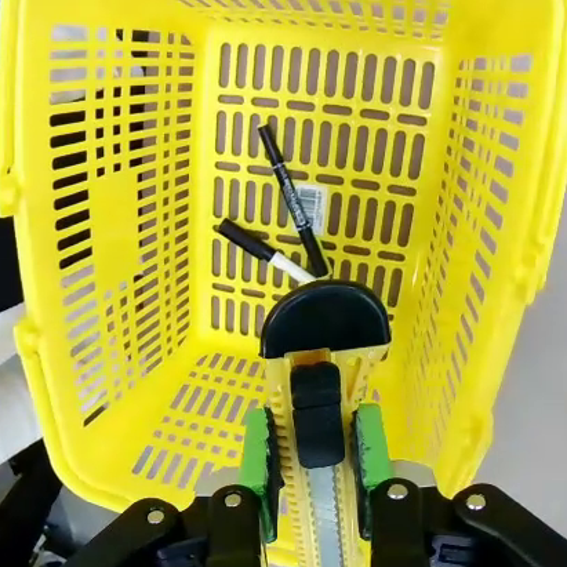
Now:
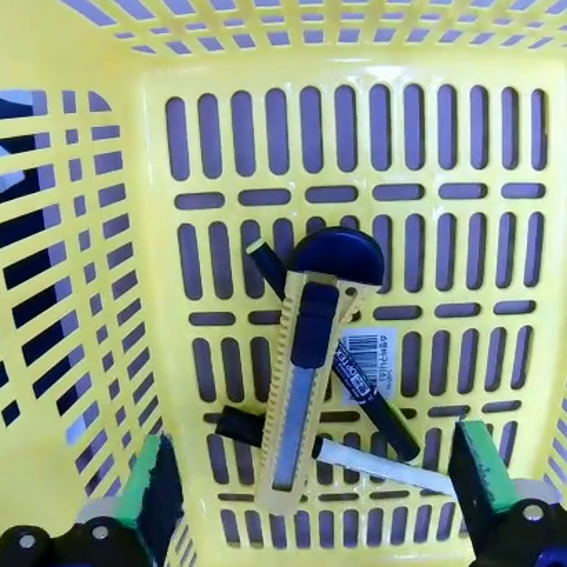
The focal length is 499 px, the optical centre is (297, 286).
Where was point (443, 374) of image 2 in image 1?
[354, 224]
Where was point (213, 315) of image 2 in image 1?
[228, 164]
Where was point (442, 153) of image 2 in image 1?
[364, 92]
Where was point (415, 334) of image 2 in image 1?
[339, 194]
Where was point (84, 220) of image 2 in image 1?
[169, 95]
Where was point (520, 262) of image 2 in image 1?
[406, 162]
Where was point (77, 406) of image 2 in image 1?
[145, 182]
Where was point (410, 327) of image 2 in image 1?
[336, 189]
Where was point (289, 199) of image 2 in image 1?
[278, 105]
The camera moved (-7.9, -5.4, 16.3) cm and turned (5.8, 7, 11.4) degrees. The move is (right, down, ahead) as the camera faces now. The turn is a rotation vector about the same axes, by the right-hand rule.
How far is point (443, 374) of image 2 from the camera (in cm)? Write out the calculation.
Match in image 1: (354, 224)
Lens distortion: too large to triangulate
Estimated depth: about 22.9 cm
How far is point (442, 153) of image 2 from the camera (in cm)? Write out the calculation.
Match in image 1: (364, 92)
Lens distortion: too large to triangulate
Estimated depth: about 19.6 cm
